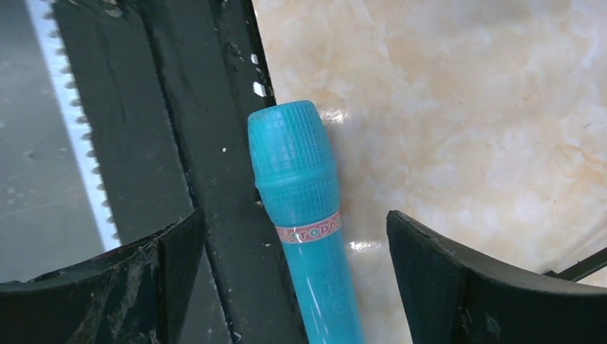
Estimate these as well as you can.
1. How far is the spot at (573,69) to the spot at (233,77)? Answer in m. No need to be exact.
0.20
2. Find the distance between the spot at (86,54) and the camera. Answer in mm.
185
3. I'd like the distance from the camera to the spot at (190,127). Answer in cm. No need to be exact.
19
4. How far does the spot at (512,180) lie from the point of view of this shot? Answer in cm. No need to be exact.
19
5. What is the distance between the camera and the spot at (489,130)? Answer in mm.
186
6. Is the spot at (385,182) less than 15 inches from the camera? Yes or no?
yes
